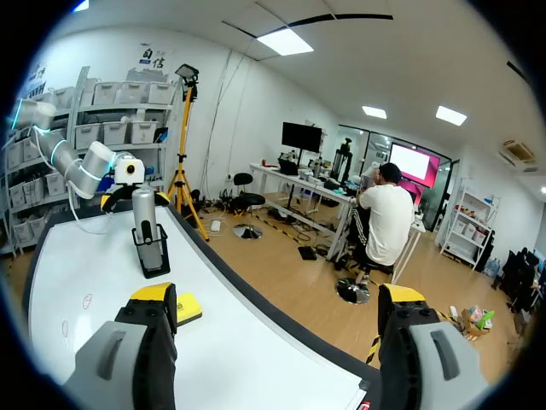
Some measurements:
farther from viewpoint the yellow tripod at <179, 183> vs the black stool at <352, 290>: The yellow tripod.
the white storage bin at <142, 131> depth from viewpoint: 1298mm.
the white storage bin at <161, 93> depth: 1277mm.
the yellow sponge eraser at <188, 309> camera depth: 256mm.
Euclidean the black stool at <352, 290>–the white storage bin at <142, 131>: 2550mm.
